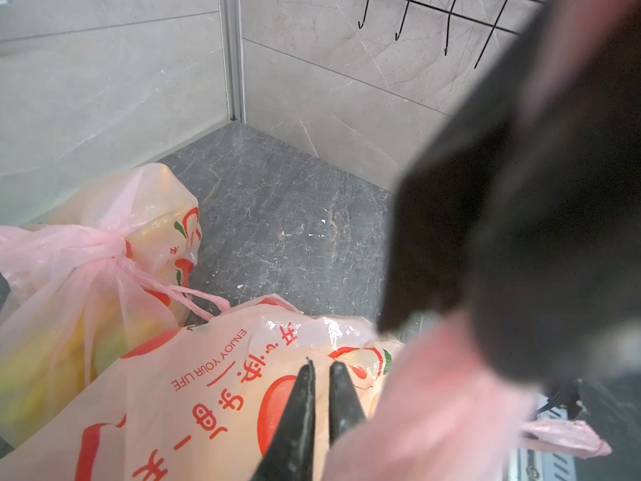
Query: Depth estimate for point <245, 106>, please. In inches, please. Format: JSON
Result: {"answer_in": 30.3}
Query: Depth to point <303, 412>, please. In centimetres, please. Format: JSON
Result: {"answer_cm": 7.3}
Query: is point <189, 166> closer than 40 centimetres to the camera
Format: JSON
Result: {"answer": false}
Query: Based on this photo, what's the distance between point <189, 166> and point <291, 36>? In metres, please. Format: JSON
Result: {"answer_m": 0.361}
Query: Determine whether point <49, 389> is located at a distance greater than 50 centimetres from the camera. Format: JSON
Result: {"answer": false}
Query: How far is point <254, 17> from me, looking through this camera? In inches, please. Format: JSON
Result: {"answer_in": 24.1}
